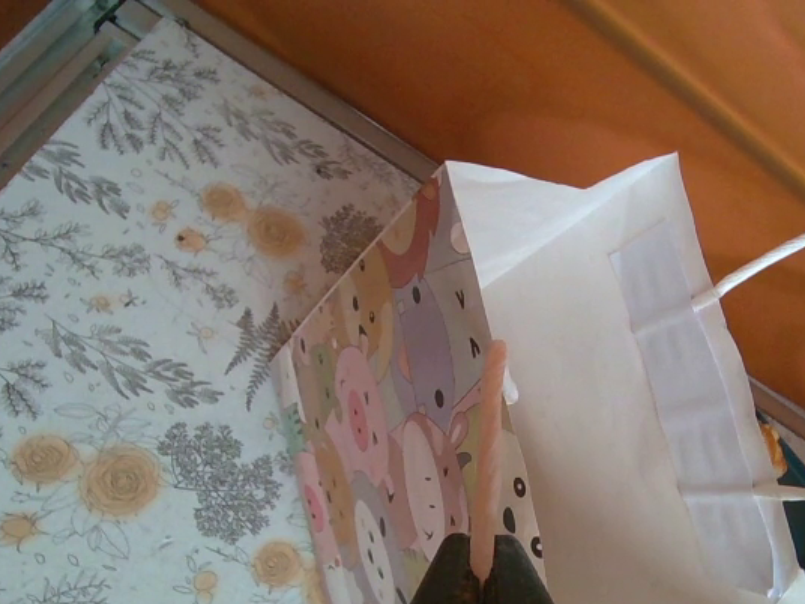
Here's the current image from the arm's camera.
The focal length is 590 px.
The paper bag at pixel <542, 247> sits 0.160 m from the gripper's fingertips.
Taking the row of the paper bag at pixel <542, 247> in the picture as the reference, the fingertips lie below it.
